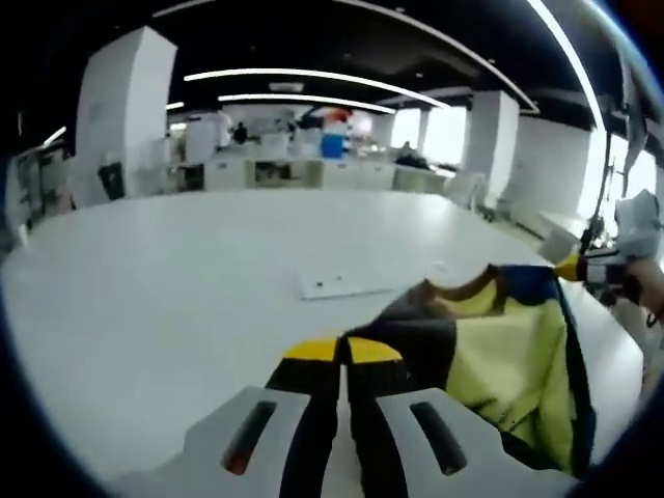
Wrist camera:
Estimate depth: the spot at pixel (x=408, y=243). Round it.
The depth is 46 centimetres.

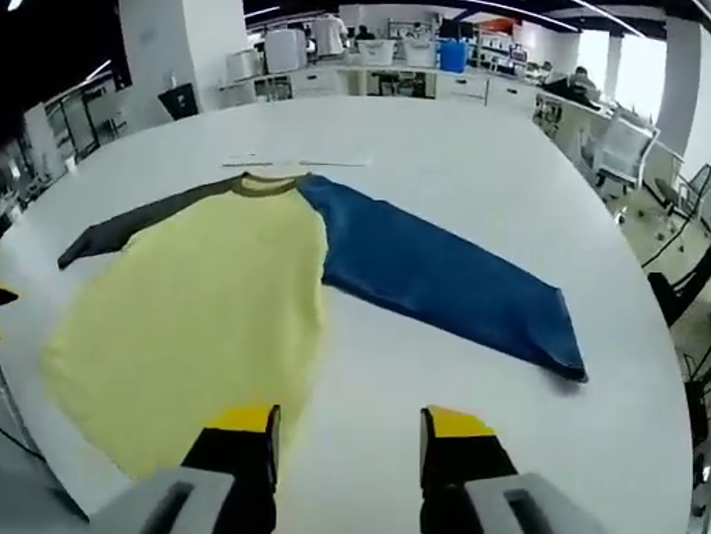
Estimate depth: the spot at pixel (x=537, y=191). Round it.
The depth is 39 centimetres.

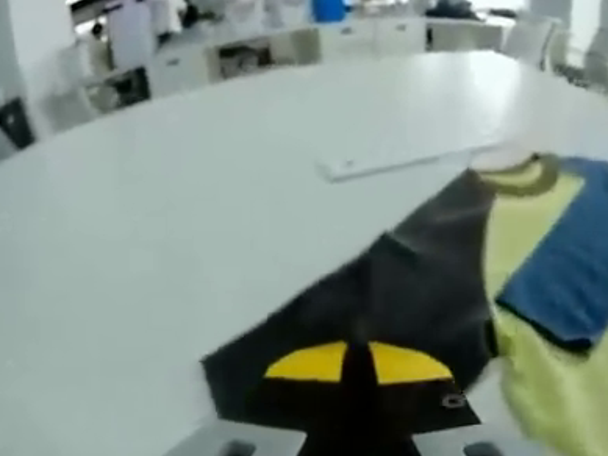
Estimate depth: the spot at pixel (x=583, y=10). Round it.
The depth is 214 centimetres.

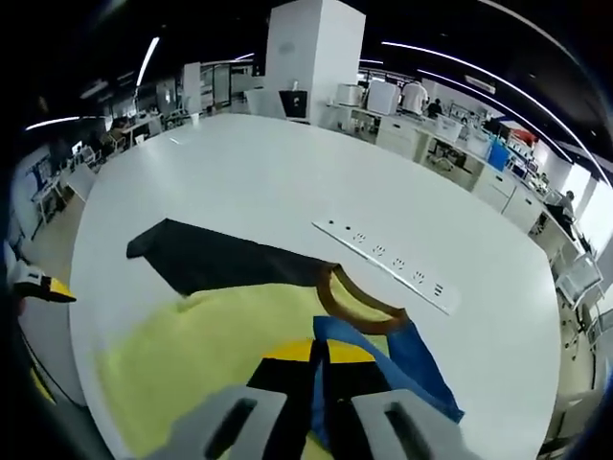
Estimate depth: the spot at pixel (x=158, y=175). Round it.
The depth is 49 centimetres.

